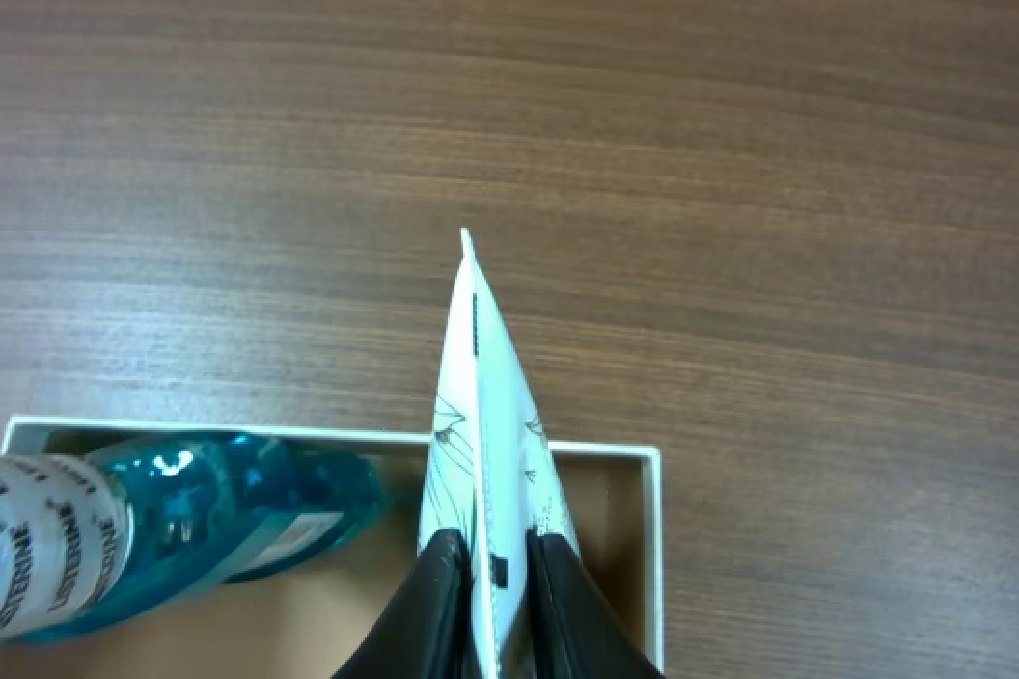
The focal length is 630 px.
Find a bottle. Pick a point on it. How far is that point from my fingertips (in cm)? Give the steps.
Where the fingertips would meet: at (509, 560), depth ≈ 9.5 cm
Bottle: at (107, 533), depth ≈ 12.1 cm
Ahead = object depth - fingertip depth = 12.1 - 9.5 = 2.6 cm
Right of the fingertips ≈ -7.8 cm
Down from the fingertips ≈ 0.5 cm
Total distance = sqrt(ahead^2 + right^2 + down^2) = sqrt(2.6^2 + (-7.8)^2 + 0.5^2) = 8.2 cm
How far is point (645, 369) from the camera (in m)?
0.280
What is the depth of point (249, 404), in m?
0.281
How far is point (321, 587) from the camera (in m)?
0.259
